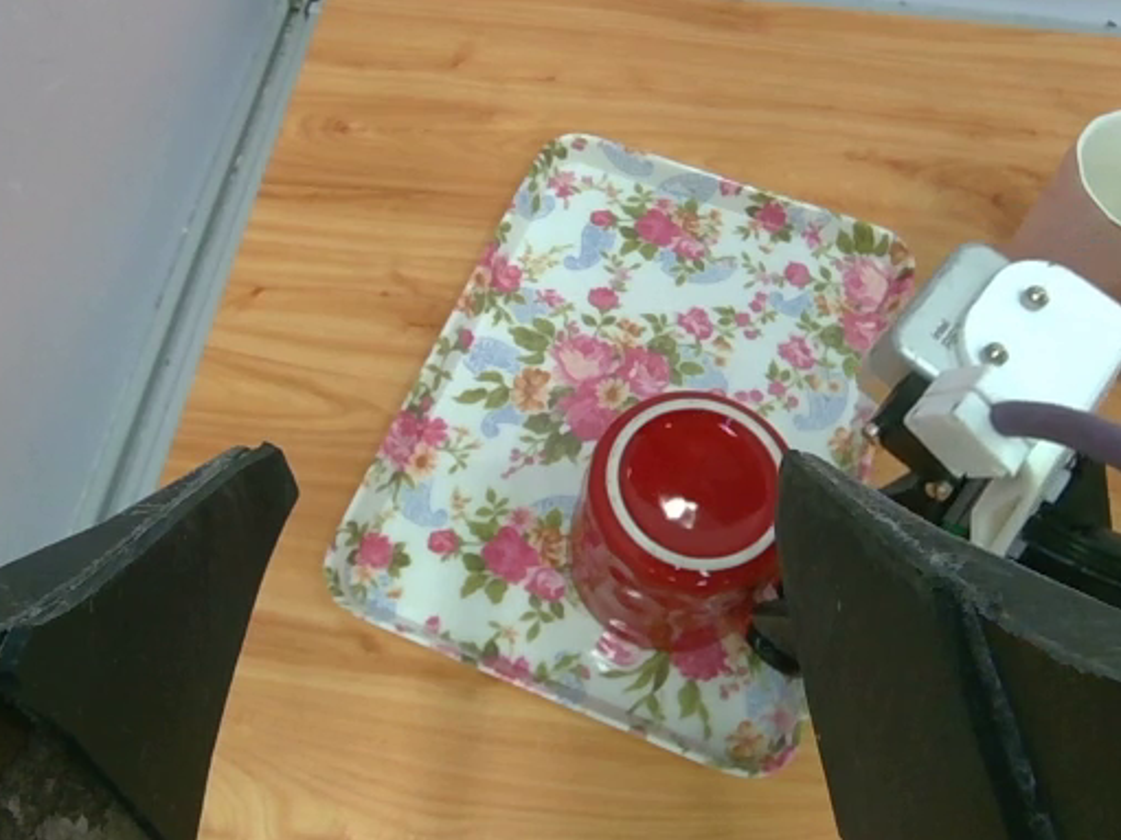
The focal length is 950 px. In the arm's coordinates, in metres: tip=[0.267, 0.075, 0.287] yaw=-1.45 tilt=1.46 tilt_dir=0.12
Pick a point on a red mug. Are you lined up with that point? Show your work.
Red mug: at (676, 566)
Where the gripper would land if lowered vertically: (521, 770)
Offset right in the image ≈ 0.056 m
Offset up in the image ≈ 0.056 m
Image right, in the arm's axes = (cos(yaw), sin(yaw)) = (cos(-1.45), sin(-1.45)) = (0.121, -0.993)
Image up, in the arm's axes = (-sin(yaw), cos(yaw)) = (0.993, 0.121)
Move = offset right · image right + offset up · image up = 0.056 · (0.121, -0.993) + 0.056 · (0.993, 0.121) = (0.062, -0.049) m
Target = tip + move = (0.267, 0.075) + (0.062, -0.049) = (0.329, 0.026) m
Distance to move = √(0.062² + (-0.049)²) = 0.079 m
Lined up (within 0.02 m)? 0.079 ≥ 0.02, so no
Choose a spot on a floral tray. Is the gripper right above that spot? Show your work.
Floral tray: at (663, 277)
Where the gripper would land if lowered vertically: (521, 770)
Offset right in the image ≈ 0.074 m
Offset up in the image ≈ 0.244 m
Image right, in the arm's axes = (cos(yaw), sin(yaw)) = (cos(-1.45), sin(-1.45)) = (0.121, -0.993)
Image up, in the arm's axes = (-sin(yaw), cos(yaw)) = (0.993, 0.121)
Move = offset right · image right + offset up · image up = 0.074 · (0.121, -0.993) + 0.244 · (0.993, 0.121) = (0.251, -0.044) m
Target = tip + move = (0.267, 0.075) + (0.251, -0.044) = (0.518, 0.031) m
Distance to move = √(0.251² + (-0.044)²) = 0.255 m
Lined up (within 0.02 m)? 0.255 ≥ 0.02, so no
